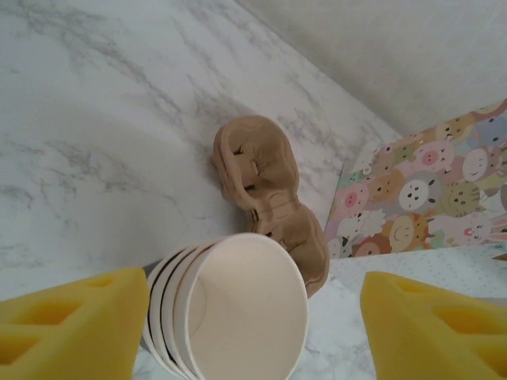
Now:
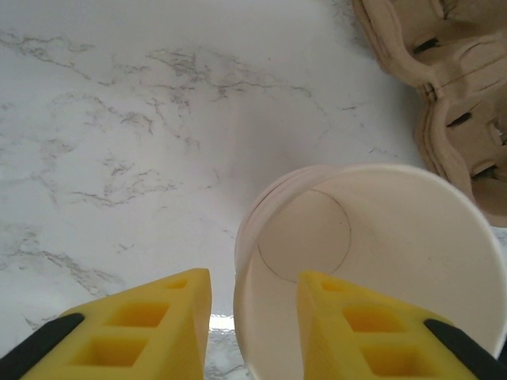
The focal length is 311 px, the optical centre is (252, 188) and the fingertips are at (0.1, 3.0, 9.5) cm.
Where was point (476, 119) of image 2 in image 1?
[274, 236]
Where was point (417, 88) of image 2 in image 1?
[247, 211]
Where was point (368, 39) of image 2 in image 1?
[222, 175]
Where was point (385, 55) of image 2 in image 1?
[232, 188]
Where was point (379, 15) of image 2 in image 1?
[230, 164]
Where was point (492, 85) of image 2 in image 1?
[283, 217]
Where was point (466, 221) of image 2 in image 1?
[289, 272]
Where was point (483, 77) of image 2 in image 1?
[279, 211]
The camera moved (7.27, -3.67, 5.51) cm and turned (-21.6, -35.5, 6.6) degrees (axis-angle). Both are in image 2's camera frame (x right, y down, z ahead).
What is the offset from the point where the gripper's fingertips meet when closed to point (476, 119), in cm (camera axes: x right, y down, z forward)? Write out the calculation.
Same point in image 1: (274, 236)
Lens distortion: small, but the point shifts too little to triangulate reliably
Estimated depth ≈ 23.9 cm
Right of the camera ≈ 17.4 cm
Down from the camera ≈ -5.4 cm
From the fingertips = (right, down, depth) - fingertips = (17.4, -5.4, 23.9) - (0.1, 3.0, 9.5) = (17.3, -8.4, 14.4) cm
Between the fingers? no
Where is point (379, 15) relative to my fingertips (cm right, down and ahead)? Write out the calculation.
Same point in image 1: (230, 164)
Lens distortion: small
With the camera's turn undone = (230, 164) rotated by (21.6, 35.5, -6.6) degrees = (443, 5)
Shift in x = 443 - 379 = 64 px
Pixels from centre = 443 - 252 = 191 px
Depth = (focal length * move right - pixels from centre * move ahead) / shift = (311 * 7.27 - 191 * 5.51) / 64 = (2260.97 - 1052.41) / 64 = 1208.56 / 64 = 18.9 cm
Right of the camera ≈ 7.8 cm
Down from the camera ≈ -10.7 cm
From the fingertips = (right, down, depth) - fingertips = (7.8, -10.7, 18.9) - (0.1, 3.0, 9.5) = (7.7, -13.7, 9.4) cm
Between the fingers? no
